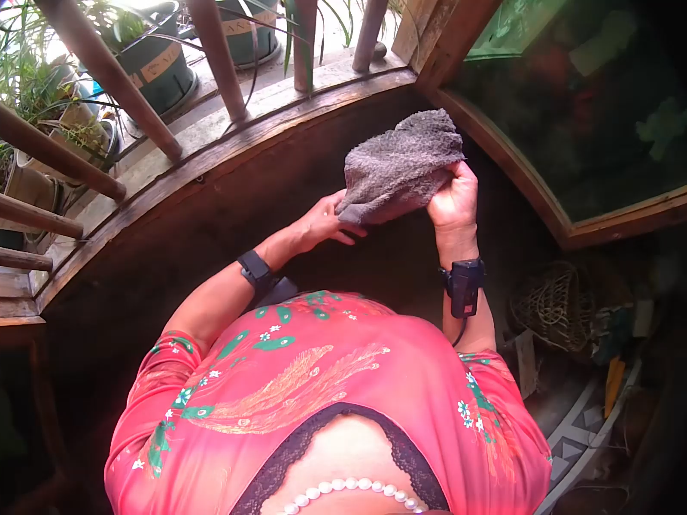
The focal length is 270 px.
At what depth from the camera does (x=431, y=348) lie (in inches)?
9.26

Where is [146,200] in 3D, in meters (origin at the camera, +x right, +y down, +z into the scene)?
(-0.292, -0.087, 0.307)

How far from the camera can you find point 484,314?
1.091 ft

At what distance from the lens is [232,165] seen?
1.176 feet

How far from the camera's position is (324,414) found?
0.158 meters

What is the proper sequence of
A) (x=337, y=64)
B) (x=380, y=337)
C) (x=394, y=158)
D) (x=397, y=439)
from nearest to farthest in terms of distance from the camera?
(x=397, y=439) < (x=380, y=337) < (x=394, y=158) < (x=337, y=64)

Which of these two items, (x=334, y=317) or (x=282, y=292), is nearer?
(x=334, y=317)

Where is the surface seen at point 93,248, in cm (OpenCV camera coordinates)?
(-39.9, -1.6, 28.2)

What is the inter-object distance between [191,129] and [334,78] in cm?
24.8

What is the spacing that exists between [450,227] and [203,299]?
323 mm

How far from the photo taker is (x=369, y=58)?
1.153ft

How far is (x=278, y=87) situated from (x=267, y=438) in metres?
0.452

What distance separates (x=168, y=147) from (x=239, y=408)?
33.9 cm

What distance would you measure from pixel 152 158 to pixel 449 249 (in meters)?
0.450

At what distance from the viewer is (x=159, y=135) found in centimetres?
25.4

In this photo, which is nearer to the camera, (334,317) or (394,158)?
(334,317)

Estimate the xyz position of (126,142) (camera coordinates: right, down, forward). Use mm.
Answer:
(-438, -242, 367)

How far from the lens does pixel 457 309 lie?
30.0 cm

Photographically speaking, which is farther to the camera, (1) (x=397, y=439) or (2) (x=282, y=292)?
(2) (x=282, y=292)

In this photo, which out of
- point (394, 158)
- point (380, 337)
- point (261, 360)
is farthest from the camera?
point (394, 158)

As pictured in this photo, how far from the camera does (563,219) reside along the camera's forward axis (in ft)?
1.219

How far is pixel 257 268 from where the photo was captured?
1.131 ft

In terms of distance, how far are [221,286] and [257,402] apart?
7.58 inches
